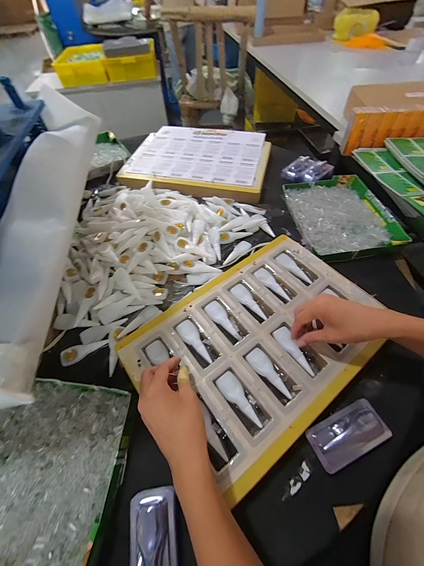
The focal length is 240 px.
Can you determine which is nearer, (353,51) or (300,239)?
(300,239)

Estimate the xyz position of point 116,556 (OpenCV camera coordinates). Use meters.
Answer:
(-0.111, 0.317, 0.274)

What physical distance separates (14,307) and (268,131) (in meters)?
2.618

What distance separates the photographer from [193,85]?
149.2cm

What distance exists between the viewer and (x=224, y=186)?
636 mm

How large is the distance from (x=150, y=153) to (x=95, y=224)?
0.335 metres

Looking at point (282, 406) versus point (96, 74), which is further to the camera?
point (96, 74)

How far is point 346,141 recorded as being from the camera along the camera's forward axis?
0.735 metres

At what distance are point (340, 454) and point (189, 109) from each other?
1.937m

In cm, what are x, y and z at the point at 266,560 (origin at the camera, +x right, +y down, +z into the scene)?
(6.6, 33.5, 28.6)

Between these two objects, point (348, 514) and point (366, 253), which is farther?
point (366, 253)

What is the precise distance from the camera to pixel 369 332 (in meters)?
0.314

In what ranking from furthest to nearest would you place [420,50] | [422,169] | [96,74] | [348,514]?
[96,74]
[420,50]
[422,169]
[348,514]

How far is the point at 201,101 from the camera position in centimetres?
156.2

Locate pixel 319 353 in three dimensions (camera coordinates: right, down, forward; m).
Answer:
(0.173, 0.113, 0.381)

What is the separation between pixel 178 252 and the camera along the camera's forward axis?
515mm

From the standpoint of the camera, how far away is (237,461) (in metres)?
0.307

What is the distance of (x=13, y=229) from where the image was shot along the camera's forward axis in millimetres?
348

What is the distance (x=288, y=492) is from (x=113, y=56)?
2.585 m

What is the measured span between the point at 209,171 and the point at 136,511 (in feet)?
2.349

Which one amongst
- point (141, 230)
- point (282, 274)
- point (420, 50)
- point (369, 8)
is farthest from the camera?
point (369, 8)

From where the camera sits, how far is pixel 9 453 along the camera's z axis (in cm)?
34.4

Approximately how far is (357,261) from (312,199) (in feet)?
0.685
